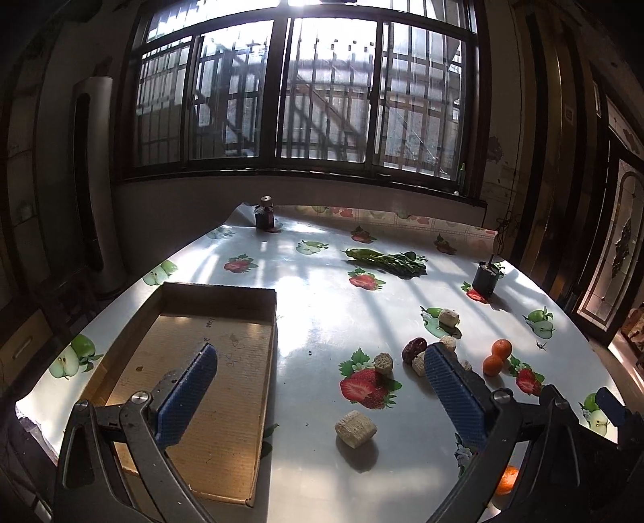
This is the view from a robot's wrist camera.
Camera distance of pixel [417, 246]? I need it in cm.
70.3 centimetres
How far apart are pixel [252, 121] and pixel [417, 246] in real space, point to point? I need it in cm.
128.0 centimetres
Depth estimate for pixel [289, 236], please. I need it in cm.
68.5 centimetres
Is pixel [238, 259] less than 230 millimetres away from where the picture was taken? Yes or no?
no
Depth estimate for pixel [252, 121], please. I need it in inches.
51.6 inches
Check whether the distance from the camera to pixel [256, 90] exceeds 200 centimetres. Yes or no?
no
